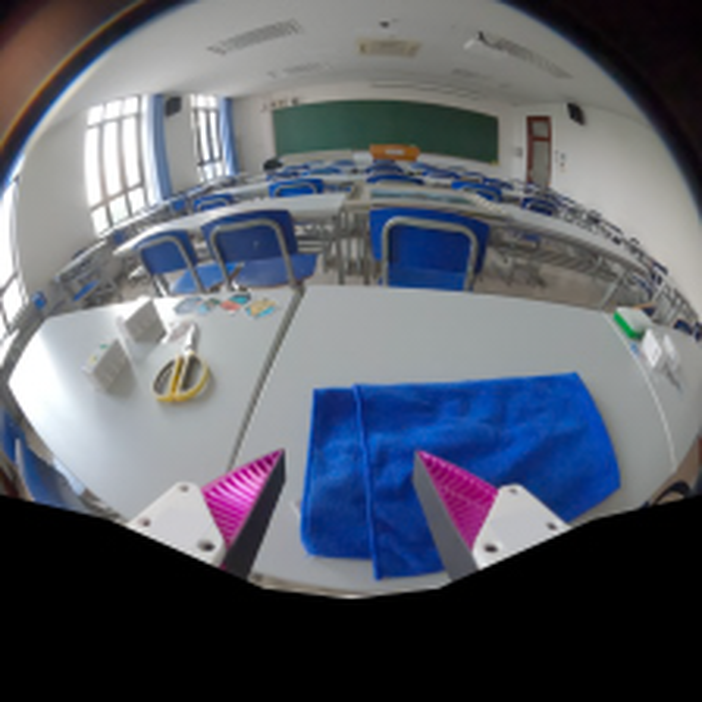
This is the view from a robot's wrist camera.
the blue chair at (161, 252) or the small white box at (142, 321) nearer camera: The small white box
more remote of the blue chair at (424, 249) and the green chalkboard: The green chalkboard
